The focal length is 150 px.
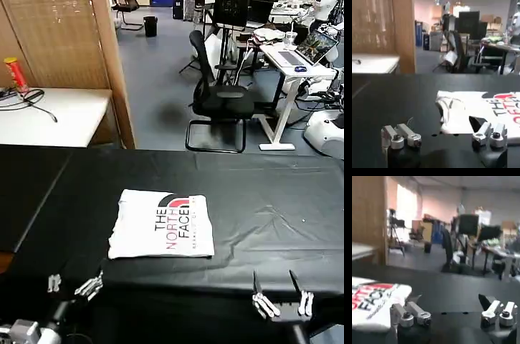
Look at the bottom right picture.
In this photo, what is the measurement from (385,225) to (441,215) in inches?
216.77

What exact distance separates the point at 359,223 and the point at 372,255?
0.486 meters

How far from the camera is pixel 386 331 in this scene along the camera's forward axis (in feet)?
1.070

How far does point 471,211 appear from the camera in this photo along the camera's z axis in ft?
21.577

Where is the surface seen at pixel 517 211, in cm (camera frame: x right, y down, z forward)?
(353.3, -207.3, 620.0)

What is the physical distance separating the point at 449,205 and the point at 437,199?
635mm

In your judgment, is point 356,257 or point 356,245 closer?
point 356,257

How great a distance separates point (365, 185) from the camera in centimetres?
153.1

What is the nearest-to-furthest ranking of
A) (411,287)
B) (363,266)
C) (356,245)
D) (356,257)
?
(411,287), (363,266), (356,257), (356,245)

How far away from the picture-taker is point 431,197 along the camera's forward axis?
6727 mm

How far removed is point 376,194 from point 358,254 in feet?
2.395

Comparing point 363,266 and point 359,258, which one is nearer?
point 363,266

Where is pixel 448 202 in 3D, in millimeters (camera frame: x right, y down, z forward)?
(548, -2542, 6619)

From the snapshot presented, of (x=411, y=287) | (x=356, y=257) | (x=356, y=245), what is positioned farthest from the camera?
(x=356, y=245)

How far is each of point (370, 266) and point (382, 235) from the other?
0.843 m

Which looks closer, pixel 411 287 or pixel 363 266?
pixel 411 287

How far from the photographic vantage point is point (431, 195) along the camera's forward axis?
6710 millimetres

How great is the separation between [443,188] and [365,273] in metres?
6.712

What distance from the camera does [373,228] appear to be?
1586 millimetres

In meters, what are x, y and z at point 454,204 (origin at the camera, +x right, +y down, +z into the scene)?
(0.829, -2.452, 6.579)

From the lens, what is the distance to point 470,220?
8.137 feet

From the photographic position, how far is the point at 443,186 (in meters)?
6.575

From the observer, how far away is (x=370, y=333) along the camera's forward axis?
0.321m
